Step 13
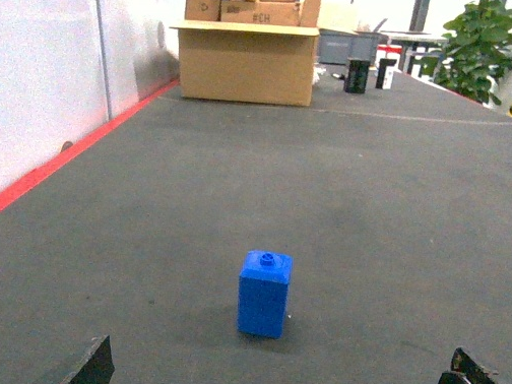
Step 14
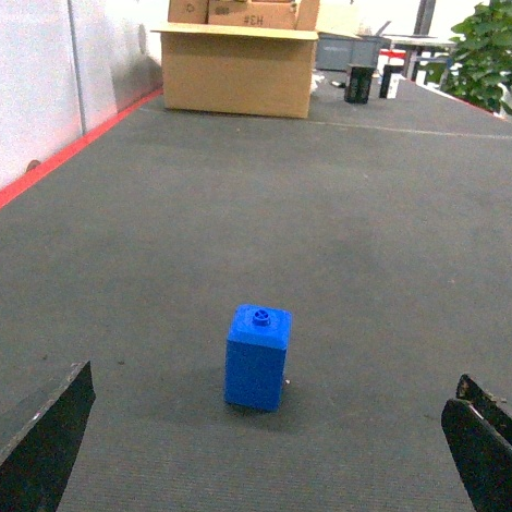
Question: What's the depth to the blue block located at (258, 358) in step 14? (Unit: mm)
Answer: Approx. 331 mm

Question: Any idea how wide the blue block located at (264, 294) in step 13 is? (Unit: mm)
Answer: Approx. 48 mm

